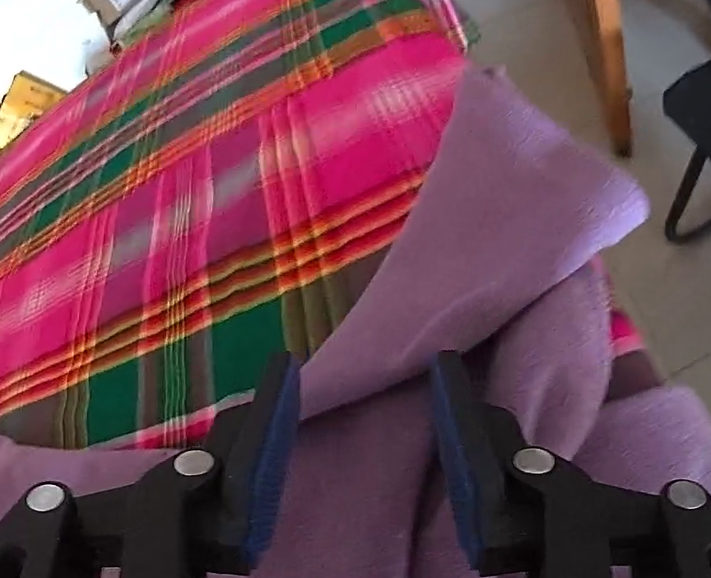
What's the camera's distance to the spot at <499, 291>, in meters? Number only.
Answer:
0.13
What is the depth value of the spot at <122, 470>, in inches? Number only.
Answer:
7
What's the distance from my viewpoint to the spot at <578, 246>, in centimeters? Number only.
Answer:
12
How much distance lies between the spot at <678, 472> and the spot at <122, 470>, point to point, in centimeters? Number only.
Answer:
19
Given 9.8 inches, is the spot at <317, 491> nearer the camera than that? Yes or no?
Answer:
yes
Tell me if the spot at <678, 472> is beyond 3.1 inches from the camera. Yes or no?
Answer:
yes
